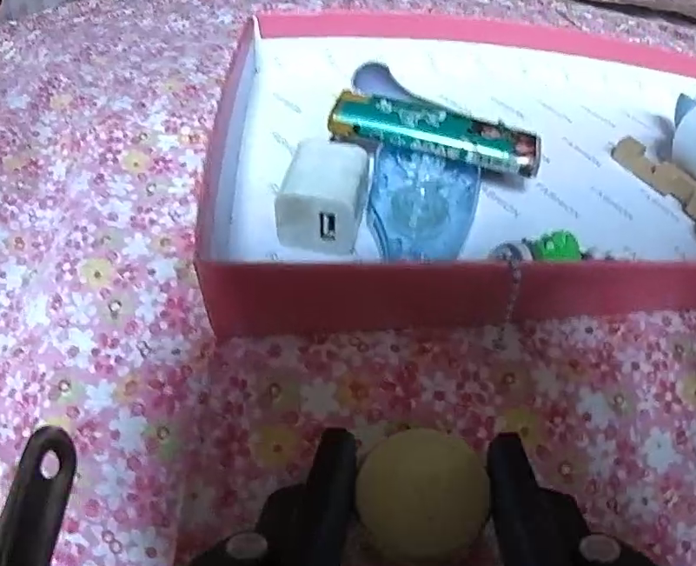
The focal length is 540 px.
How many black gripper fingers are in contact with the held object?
There are two black gripper fingers in contact with the object.
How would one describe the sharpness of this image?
Somewhat soft and blurry
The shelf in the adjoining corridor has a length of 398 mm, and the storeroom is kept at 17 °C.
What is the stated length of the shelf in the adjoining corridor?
398 mm
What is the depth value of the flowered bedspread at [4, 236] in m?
0.187 m.
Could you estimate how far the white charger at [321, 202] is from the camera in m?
0.165 m.
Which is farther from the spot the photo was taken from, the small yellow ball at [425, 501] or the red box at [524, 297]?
The red box.
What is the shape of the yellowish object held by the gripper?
The object held by the gripper is round.
